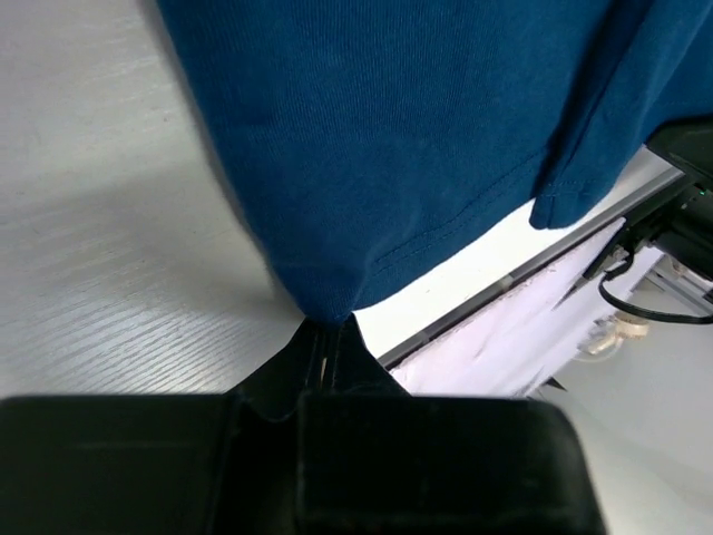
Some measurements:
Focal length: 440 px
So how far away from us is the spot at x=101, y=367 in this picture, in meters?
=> 0.10 meters.
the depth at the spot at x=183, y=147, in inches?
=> 3 inches.
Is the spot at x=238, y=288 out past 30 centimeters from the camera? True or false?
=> False.
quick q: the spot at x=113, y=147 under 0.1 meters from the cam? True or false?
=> True.
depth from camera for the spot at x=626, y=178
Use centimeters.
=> 27 centimeters.
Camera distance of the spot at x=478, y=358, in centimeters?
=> 34 centimeters.
